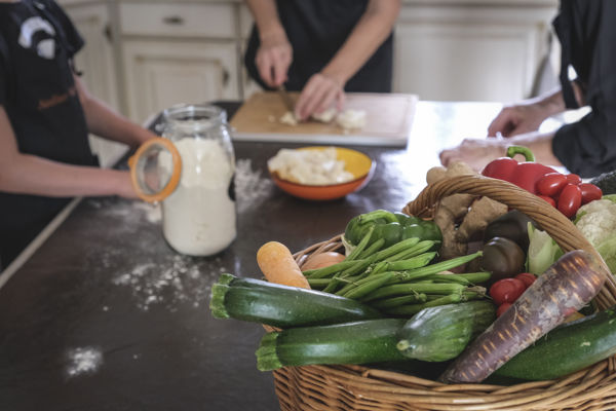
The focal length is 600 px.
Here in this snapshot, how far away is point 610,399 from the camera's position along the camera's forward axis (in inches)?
23.4

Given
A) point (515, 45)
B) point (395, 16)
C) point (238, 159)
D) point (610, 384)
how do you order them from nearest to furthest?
1. point (610, 384)
2. point (238, 159)
3. point (395, 16)
4. point (515, 45)

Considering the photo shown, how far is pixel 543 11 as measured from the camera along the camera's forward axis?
298 cm

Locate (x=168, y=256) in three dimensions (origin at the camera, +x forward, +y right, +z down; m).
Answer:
(1.17, -0.27, 0.10)

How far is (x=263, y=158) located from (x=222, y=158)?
1.67ft

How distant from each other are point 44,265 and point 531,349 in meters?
0.90

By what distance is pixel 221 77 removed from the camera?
3.42m

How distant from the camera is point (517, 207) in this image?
67 centimetres

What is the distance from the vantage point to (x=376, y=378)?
604 millimetres

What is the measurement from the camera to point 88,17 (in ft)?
10.7

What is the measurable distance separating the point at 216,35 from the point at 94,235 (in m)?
2.30

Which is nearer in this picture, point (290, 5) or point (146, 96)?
point (290, 5)

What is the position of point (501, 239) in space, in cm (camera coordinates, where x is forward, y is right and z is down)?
(76, 24, 4)

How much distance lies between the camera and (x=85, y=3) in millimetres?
3191

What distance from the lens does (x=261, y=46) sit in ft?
6.85

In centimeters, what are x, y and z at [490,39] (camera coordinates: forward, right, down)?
(311, 94, -85)

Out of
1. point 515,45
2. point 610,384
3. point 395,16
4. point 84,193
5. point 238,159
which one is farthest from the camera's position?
point 515,45

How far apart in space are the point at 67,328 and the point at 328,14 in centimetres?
166

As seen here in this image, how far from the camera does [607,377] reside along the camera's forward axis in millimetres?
584

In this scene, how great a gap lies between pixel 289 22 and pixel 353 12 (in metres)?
0.25

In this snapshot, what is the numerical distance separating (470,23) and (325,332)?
9.30 feet

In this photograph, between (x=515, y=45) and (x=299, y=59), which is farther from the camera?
(x=515, y=45)

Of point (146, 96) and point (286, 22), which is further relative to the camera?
point (146, 96)
